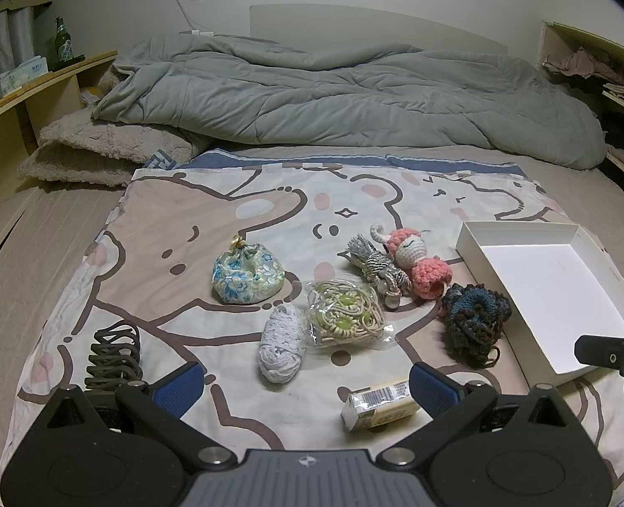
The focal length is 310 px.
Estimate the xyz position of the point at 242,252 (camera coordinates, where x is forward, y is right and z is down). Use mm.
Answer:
(413, -93, -2)

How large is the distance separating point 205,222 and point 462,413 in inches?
19.55

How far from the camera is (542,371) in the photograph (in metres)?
0.26

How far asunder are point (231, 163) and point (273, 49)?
0.63 metres

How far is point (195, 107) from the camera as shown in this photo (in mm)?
641

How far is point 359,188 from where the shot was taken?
575 millimetres

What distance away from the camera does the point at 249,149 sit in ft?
2.49

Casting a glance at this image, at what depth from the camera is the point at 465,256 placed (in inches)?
17.25

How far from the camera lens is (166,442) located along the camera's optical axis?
0.06m

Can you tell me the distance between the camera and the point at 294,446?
0.790 feet

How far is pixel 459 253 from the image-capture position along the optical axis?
45.5 cm

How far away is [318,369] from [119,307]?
27.4 cm

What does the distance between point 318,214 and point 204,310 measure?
0.25m

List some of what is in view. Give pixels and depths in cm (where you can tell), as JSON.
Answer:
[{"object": "barcode", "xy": [376, 396], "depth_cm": 23.3}, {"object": "dark crochet scrunchie", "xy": [475, 323], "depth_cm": 29.7}, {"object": "pink crochet doll", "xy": [418, 263], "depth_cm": 38.2}, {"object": "floral drawstring pouch", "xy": [247, 277], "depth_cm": 37.4}, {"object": "dark coiled cord", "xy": [115, 357]}, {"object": "white open box", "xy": [495, 238], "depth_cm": 46.2}]

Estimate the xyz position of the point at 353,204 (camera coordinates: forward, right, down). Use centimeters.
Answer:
(54.0, 7.2, -8.6)

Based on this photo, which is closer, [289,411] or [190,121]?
[289,411]

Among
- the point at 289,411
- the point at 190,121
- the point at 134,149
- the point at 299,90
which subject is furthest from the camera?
the point at 299,90

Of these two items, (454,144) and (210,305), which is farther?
(454,144)
